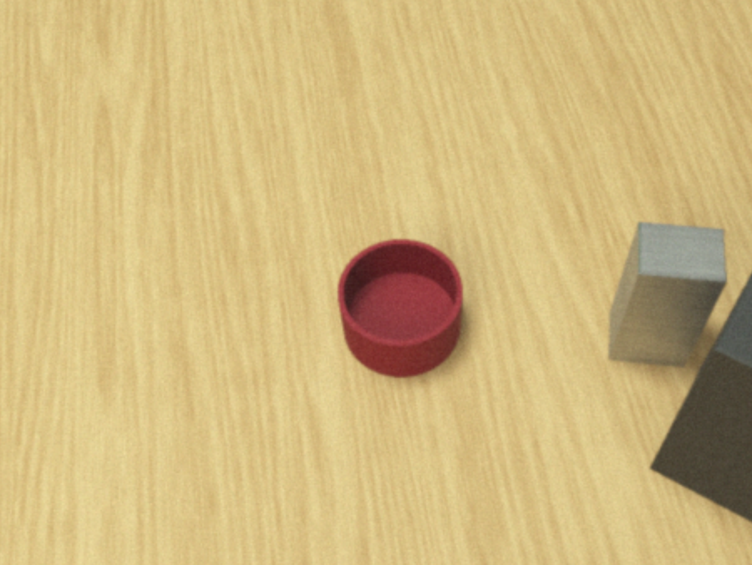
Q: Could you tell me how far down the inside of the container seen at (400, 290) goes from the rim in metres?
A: 0.02
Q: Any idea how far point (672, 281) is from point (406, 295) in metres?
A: 0.11
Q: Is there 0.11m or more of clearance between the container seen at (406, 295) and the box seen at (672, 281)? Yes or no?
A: no
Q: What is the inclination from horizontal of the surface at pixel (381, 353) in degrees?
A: 90
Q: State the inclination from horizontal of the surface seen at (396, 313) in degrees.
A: 0
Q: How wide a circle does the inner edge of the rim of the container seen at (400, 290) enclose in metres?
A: 0.04
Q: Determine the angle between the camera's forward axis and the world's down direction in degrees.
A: 33
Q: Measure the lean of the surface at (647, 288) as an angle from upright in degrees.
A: 0
